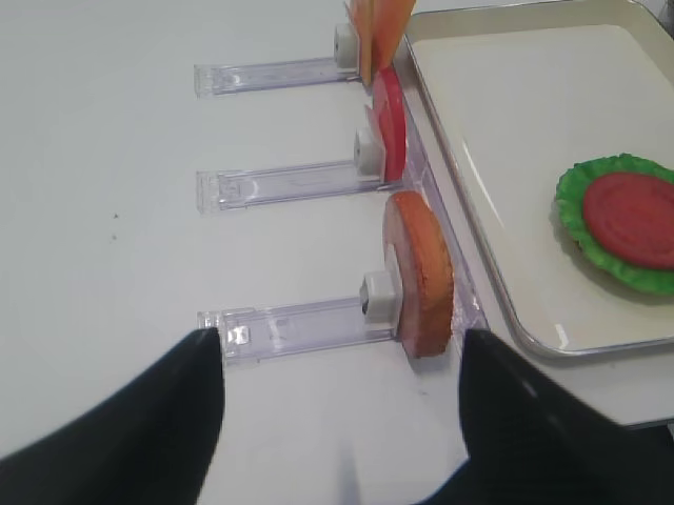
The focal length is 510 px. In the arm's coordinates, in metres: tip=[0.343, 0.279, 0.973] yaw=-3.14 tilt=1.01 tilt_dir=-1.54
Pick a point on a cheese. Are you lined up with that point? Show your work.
Cheese: at (365, 32)
Going straight down, the gripper lands at: (352, 499)
Error right in the image ≈ 0.021 m
Error up in the image ≈ 0.343 m
Image right, in the arm's axes = (cos(yaw), sin(yaw)) = (cos(-3.14), sin(-3.14)) = (-1.000, -0.002)
Image up, in the arm's axes = (-sin(yaw), cos(yaw)) = (0.002, -1.000)
Move = error right × image right + error up × image up = 0.021 × (-1.000, -0.002) + 0.343 × (0.002, -1.000) = (-0.020, -0.343) m
Target = tip + move = (0.343, 0.279) + (-0.020, -0.343) = (0.323, -0.064) m
Distance to move = √((-0.020)² + (-0.343)²) = 0.344 m
Lined up (within 0.02 m)? 0.344 ≥ 0.02, so no
